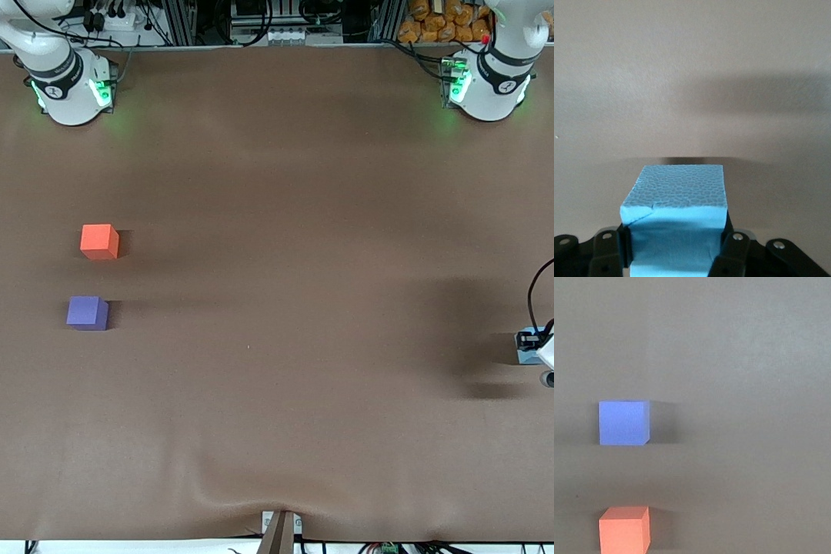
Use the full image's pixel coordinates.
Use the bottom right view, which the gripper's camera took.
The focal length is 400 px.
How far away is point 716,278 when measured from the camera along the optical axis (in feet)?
1.911

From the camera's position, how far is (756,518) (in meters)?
0.615

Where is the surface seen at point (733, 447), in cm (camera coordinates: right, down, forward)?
(6.4, 5.0, 60.6)

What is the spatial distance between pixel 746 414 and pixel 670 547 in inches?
9.65

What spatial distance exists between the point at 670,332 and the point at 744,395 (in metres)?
0.143

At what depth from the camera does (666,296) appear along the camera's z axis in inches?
23.20

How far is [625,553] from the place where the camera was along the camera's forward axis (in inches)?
22.43

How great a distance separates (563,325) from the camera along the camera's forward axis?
1.976ft

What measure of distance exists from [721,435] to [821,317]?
22.7 cm

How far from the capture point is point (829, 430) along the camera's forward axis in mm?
595

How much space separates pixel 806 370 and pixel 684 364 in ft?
0.597

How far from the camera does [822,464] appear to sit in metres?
0.600

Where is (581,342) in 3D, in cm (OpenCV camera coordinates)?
(-16.3, -10.7, 60.3)

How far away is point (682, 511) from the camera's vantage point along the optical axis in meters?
0.621

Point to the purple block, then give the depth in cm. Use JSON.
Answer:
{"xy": [624, 423], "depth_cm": 55.0}

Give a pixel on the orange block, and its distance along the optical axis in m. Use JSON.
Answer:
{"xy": [624, 533], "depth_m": 0.567}
